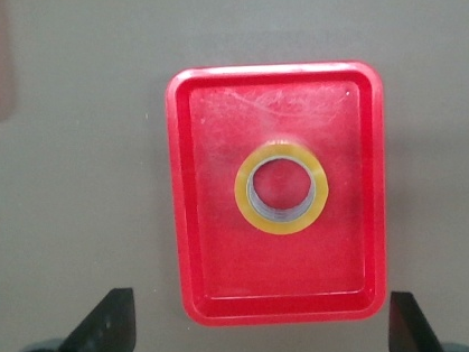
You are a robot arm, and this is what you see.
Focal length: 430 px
Which is more compact in actual size, the red tray @ (253, 268) or the tape @ (281, 221)?
the tape

To move the tape @ (281, 221) onto the spot where the red tray @ (253, 268) is, which way and how far in camera left/right, up/down and forward/back? I need it in mm. A rough figure will do.
left by 40 millimetres / down by 74 millimetres / forward by 61 millimetres

